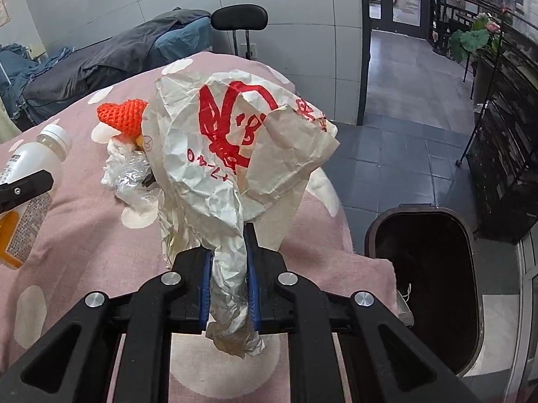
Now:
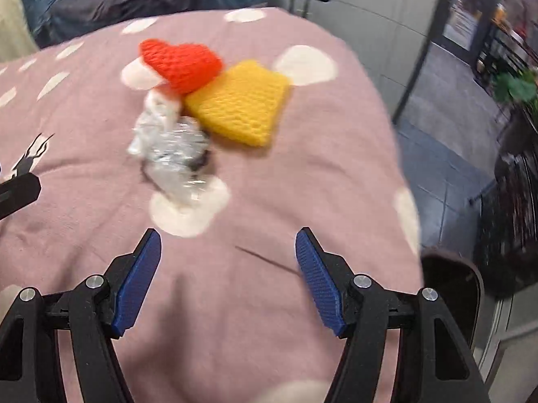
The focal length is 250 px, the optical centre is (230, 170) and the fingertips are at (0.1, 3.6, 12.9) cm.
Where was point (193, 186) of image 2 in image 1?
[148, 196]
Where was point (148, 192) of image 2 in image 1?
[121, 209]
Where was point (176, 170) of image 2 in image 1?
[133, 187]
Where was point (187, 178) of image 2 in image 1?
[143, 192]
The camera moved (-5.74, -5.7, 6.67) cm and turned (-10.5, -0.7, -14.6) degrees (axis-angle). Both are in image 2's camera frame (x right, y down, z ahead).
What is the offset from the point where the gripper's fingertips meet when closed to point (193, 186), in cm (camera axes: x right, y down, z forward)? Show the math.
Match in image 1: (148, 196)
Lens distortion: small
Corrected for the turn = (148, 196) rotated by (10.5, 0.7, 14.6) degrees = (153, 129)
Parallax in y = 129 - 186 = -57 px
Pixels from centre = 129 - 170 = -41 px
Depth = (focal length · move down - pixels from centre · move ahead) / parallax = (250 · (-5.7) - (-41) · 6.67) / (-57) = (-1425 - (-273.47)) / (-57) = -1151.53 / (-57) = 20.2 cm
Right of the camera = (x - centre x) · depth / focal length = (193 - 230) · 20.2 / 250 = -3.0 cm
Down from the camera = (y - centre y) · depth / focal length = (186 - 170) · 20.2 / 250 = 1.3 cm
From the fingertips = (right, down, depth) - fingertips = (-3.0, 1.3, 20.2) - (0.1, 3.6, 12.9) = (-3.1, -2.3, 7.3) cm
Would the fingertips close on that exact spot? no
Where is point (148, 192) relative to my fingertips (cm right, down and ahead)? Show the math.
Match in image 1: (121, 209)
Lens distortion: small
Corrected for the turn = (121, 209) rotated by (10.5, 0.7, 14.6) degrees = (124, 135)
Parallax in y = 135 - 192 = -57 px
Pixels from centre = 135 - 170 = -35 px
Depth = (focal length · move down - pixels from centre · move ahead) / parallax = (250 · (-5.7) - (-35) · 6.67) / (-57) = (-1425 - (-233.45)) / (-57) = -1191.55 / (-57) = 20.9 cm
Right of the camera ≈ -7.1 cm
Down from the camera ≈ 1.9 cm
From the fingertips = (right, down, depth) - fingertips = (-7.1, 1.9, 20.9) - (0.1, 3.6, 12.9) = (-7.2, -1.7, 8.0) cm
Would the fingertips close on that exact spot? no
